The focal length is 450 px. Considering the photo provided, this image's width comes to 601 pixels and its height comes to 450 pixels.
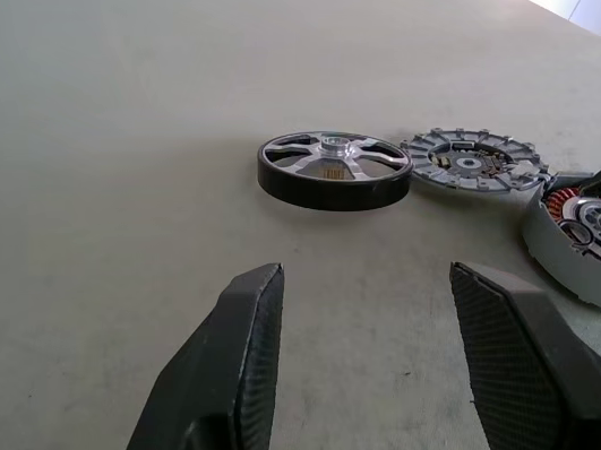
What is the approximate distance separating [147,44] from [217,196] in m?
0.195

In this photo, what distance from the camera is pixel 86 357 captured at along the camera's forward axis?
17.3 centimetres

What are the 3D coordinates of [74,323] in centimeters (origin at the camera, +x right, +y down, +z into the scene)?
(-9.3, 4.1, 18.3)

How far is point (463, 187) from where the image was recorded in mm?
248

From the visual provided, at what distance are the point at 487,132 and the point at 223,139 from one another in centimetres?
18.3

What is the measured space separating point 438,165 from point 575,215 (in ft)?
0.280

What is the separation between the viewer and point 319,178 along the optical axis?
229 millimetres

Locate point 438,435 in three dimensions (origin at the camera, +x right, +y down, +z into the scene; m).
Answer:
(0.054, 0.083, 0.167)

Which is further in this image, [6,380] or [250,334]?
[6,380]

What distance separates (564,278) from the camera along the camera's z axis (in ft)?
0.741

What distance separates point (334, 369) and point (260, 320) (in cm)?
11.5

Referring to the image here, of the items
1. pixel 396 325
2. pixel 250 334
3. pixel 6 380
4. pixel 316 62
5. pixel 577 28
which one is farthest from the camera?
pixel 577 28

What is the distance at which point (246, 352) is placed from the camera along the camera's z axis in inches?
2.68

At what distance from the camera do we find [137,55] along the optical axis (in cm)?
35.4

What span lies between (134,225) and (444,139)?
21.2 cm

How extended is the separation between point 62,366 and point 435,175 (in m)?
0.213

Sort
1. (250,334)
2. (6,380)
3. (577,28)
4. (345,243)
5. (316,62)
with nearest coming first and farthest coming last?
(250,334) < (6,380) < (345,243) < (316,62) < (577,28)

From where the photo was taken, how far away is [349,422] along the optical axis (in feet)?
0.547

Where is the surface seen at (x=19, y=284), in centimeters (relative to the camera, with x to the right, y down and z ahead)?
(-12.1, 2.6, 19.3)

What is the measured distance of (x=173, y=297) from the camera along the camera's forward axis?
19.8 cm

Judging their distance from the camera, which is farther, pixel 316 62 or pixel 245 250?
pixel 316 62

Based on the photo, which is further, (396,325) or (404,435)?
(396,325)

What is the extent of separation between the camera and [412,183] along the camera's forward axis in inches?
11.13
